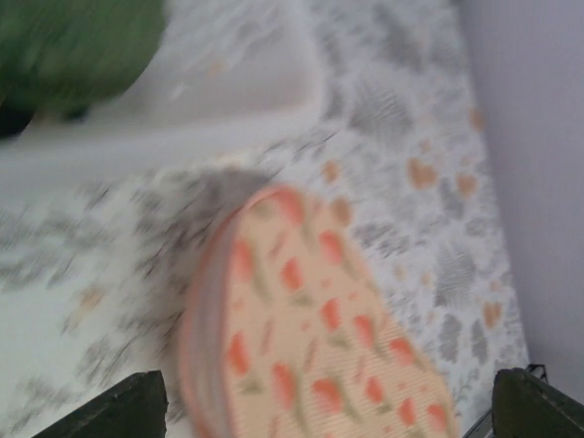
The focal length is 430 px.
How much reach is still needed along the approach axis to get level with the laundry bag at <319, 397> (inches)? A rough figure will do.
About 6 inches
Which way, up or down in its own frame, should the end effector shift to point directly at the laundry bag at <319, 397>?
Down
